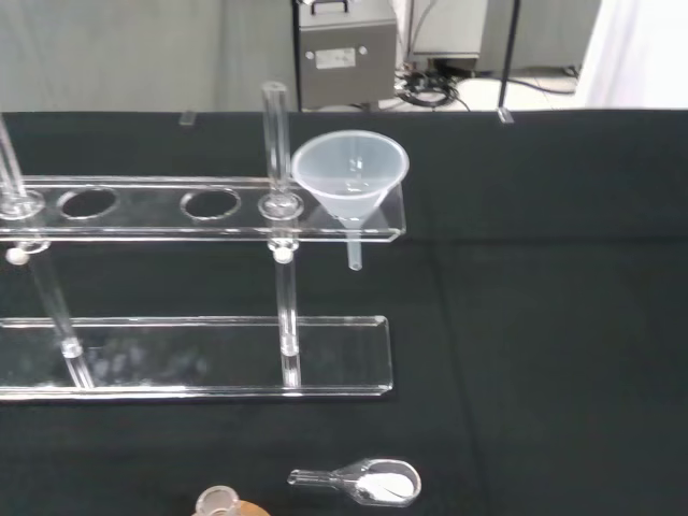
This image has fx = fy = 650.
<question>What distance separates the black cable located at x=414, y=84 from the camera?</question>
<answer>2438 millimetres.</answer>
